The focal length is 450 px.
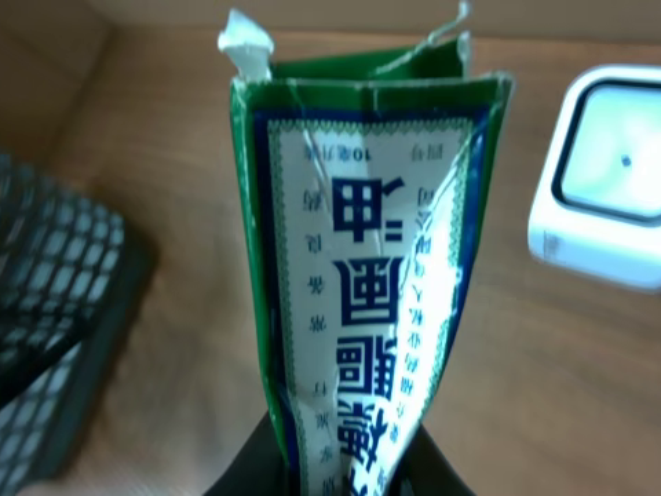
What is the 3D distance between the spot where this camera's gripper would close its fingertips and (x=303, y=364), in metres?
0.04

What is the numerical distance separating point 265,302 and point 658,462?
33.5 centimetres

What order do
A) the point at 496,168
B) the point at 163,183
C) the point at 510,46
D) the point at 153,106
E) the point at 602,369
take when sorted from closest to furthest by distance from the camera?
the point at 602,369 → the point at 496,168 → the point at 510,46 → the point at 163,183 → the point at 153,106

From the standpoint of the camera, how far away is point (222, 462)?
427 mm

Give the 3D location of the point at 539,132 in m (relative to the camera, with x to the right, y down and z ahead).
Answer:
(0.179, -0.099, 0.376)

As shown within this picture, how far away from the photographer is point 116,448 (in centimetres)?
49.5

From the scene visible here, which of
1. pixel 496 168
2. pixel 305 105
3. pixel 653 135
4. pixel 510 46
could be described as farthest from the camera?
pixel 510 46

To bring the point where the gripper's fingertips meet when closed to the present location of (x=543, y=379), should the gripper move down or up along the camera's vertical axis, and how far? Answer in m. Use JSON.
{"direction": "down", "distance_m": 0.062}

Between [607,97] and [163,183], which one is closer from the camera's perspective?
[607,97]

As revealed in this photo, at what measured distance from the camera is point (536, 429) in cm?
31.5

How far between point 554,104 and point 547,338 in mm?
200

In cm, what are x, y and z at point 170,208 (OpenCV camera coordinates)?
(-20.2, -5.0, 56.9)

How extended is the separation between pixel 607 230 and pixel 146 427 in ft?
1.55

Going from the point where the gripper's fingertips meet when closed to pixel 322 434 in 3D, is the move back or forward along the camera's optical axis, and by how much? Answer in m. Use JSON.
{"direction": "back", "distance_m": 0.029}

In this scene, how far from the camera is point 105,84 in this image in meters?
0.73

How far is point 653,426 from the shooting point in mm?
284

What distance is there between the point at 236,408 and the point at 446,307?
1.376ft

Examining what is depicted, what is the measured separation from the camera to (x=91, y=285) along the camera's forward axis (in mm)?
502

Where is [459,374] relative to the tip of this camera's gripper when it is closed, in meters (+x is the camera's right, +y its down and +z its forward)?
(0.100, 0.065, 0.256)

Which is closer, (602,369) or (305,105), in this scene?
(305,105)

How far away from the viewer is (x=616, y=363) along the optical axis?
0.996ft

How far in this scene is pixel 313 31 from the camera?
1.783 ft

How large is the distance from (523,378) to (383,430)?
0.30 meters

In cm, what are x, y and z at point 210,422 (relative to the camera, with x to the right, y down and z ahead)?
(-12.0, 17.4, 44.7)

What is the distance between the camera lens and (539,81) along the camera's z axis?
1.277ft
